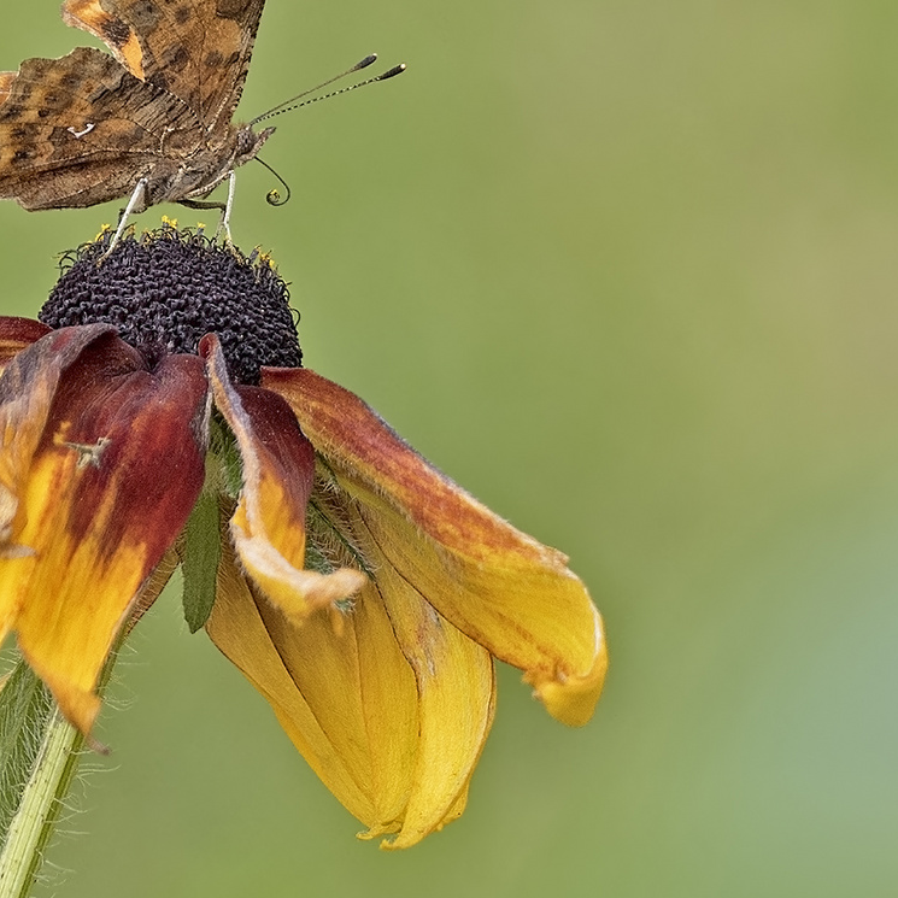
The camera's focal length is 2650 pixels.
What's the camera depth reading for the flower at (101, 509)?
About 16.8 centimetres
